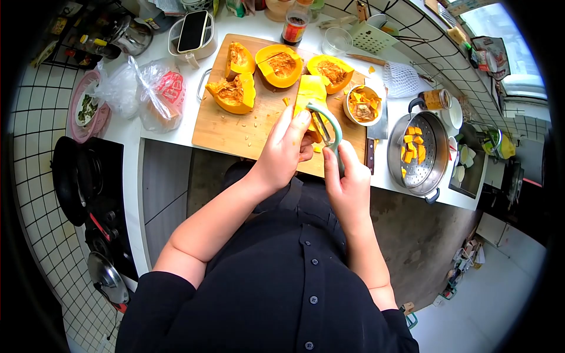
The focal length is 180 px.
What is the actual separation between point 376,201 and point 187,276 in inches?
59.12

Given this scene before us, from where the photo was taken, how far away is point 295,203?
37.4 centimetres

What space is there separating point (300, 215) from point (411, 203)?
1602mm

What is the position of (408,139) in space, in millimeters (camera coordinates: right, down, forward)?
(472, -128, 537)

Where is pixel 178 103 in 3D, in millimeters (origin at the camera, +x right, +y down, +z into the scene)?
(-282, -198, 418)

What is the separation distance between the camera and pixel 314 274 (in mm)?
184

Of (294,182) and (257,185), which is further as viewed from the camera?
(294,182)

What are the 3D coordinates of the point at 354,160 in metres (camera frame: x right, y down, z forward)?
(0.095, -0.018, 0.218)

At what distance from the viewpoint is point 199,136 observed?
476 millimetres

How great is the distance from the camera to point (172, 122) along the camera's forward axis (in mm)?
436

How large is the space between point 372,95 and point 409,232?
1703 mm

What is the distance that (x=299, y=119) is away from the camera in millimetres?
199

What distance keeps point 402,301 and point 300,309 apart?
2.914 metres

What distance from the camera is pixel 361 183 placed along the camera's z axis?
21.3 cm

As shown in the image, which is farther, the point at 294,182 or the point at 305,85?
the point at 294,182

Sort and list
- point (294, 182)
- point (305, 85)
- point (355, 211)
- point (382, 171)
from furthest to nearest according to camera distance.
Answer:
point (382, 171), point (294, 182), point (355, 211), point (305, 85)

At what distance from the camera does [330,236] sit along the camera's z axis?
32.2cm

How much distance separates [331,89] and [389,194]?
1277 millimetres

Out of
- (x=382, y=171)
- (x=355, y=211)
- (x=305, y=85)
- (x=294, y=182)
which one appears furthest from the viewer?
(x=382, y=171)

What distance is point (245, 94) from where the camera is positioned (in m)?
0.415

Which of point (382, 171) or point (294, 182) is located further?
point (382, 171)

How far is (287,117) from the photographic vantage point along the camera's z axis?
214 millimetres

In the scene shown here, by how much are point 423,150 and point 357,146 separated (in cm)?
32.8
